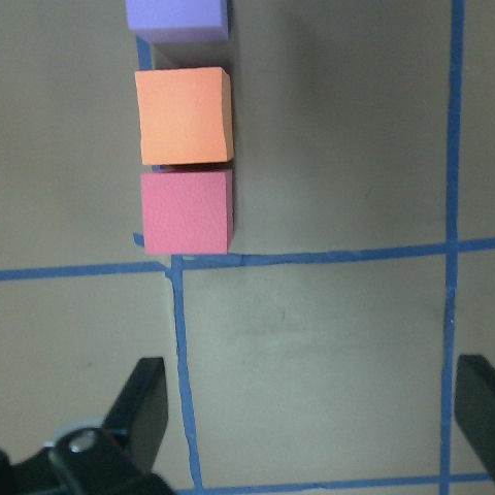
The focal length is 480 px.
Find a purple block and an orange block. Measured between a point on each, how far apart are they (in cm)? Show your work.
Purple block: pixel (161, 21), depth ≈ 30.7 cm
Orange block: pixel (184, 103), depth ≈ 32.1 cm
Gap in the image plane ≈ 5.0 cm
Depth gap = 32.1 − 30.7 = 1.4 cm
Straight-line distance = √(gap in the image plane² + depth gap²) = √(5.0² + 1.4²) = 5.2 cm
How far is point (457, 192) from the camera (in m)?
0.398
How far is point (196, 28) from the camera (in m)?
0.315
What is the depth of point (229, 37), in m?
0.368
